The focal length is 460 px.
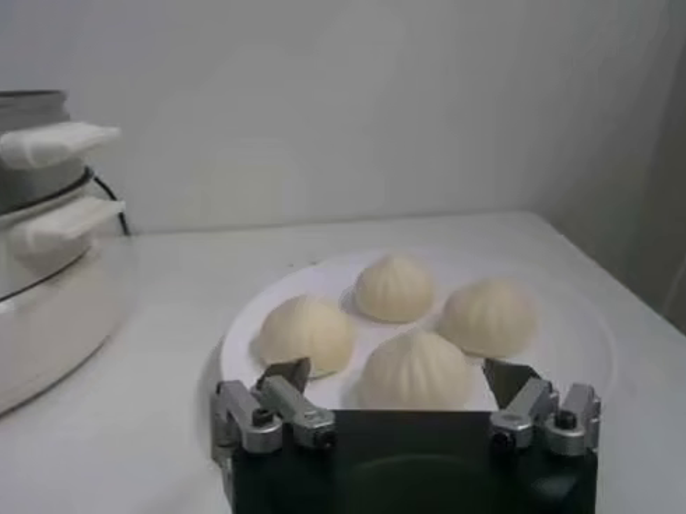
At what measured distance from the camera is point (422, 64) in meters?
0.617

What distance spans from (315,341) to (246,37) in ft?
1.450

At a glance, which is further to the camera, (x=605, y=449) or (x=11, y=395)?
(x=11, y=395)

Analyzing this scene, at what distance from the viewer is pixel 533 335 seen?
38.7 centimetres

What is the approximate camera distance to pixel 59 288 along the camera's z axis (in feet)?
1.274

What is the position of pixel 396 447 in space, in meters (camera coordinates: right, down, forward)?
(0.017, 0.060, 0.143)

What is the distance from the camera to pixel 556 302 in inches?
16.52

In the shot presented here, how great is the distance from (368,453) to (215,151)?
0.597 m

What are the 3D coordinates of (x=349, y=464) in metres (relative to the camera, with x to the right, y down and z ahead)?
(0.002, 0.062, 0.136)

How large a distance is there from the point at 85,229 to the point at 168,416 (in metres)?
0.161

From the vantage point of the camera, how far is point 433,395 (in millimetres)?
299

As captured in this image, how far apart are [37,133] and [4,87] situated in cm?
39.4

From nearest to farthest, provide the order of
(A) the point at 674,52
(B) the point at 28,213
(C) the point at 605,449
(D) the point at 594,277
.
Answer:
(C) the point at 605,449 → (B) the point at 28,213 → (D) the point at 594,277 → (A) the point at 674,52

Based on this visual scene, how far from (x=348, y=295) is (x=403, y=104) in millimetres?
306

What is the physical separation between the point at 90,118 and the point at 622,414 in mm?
713

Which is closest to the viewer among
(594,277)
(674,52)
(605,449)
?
(605,449)

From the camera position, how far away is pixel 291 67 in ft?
2.035

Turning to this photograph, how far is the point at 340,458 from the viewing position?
138 millimetres

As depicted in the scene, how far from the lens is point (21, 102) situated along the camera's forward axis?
13.69 inches

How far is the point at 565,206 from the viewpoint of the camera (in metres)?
0.699

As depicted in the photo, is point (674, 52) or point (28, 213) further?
point (674, 52)

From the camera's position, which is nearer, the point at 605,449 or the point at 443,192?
the point at 605,449

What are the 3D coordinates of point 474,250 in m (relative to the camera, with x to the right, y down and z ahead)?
(0.182, -0.009, 0.622)
